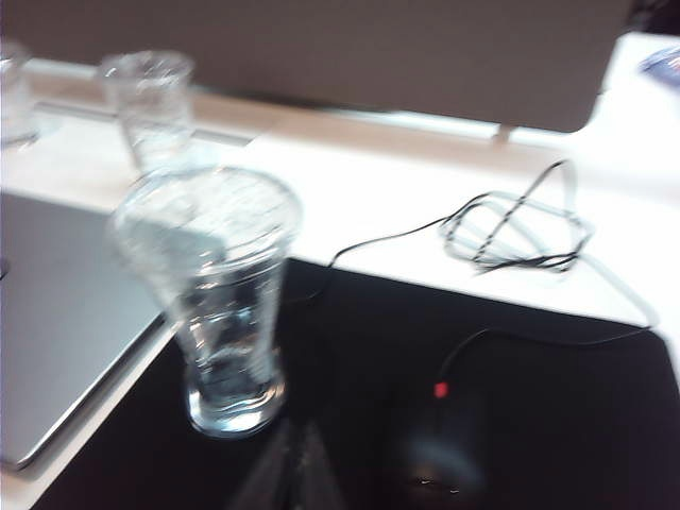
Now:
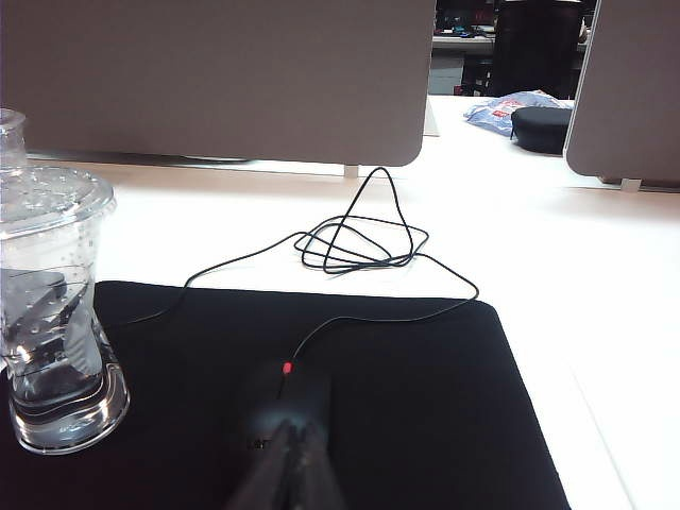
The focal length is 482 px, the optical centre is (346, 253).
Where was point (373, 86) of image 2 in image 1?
[549, 42]
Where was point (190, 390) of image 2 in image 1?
[343, 390]
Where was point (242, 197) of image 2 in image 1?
[385, 158]
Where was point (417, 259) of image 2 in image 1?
[577, 263]
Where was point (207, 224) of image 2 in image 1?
[351, 189]
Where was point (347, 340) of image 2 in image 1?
[501, 359]
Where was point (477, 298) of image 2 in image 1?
[652, 328]
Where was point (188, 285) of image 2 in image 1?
[336, 263]
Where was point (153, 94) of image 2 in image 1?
[305, 36]
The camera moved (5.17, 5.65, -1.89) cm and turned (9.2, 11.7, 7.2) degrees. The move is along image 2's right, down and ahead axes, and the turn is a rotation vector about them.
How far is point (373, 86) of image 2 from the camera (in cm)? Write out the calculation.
In image 1: (549, 42)
Lens distortion: small
Without the rotation = (549, 42) rotated by (-9.2, -11.7, -7.2) degrees = (413, 123)
Shift in x = 413 - 373 = 40 px
Pixels from centre = 413 - 346 = 67 px
Depth = (focal length * move right - pixels from centre * move ahead) / shift = (482 * 5.17 - 67 * (-1.89)) / 40 = (2491.94 - (-126.63)) / 40 = 2618.57 / 40 = 65.5 cm
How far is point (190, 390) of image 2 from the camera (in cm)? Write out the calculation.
In image 1: (343, 390)
Lens distortion: small
Without the rotation = (343, 390) rotated by (-9.2, -11.7, -7.2) degrees = (264, 488)
Shift in y = 488 - 390 = 98 px
Pixels from centre = 488 - 253 = 235 px
Depth = (focal length * move down - pixels from centre * move ahead) / shift = (482 * 5.65 - 235 * (-1.89)) / 98 = (2723.3 - (-444.15)) / 98 = 3167.45 / 98 = 32.3 cm
